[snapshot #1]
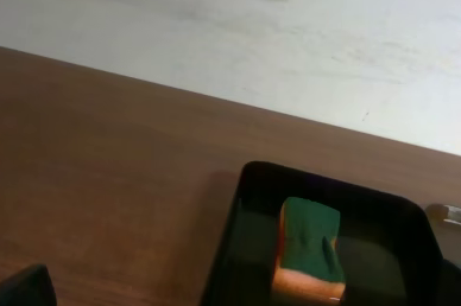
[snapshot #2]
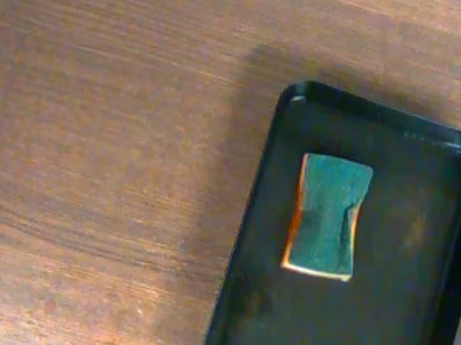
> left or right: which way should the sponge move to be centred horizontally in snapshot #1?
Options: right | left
left
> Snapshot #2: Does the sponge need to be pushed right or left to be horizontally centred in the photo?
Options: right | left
left
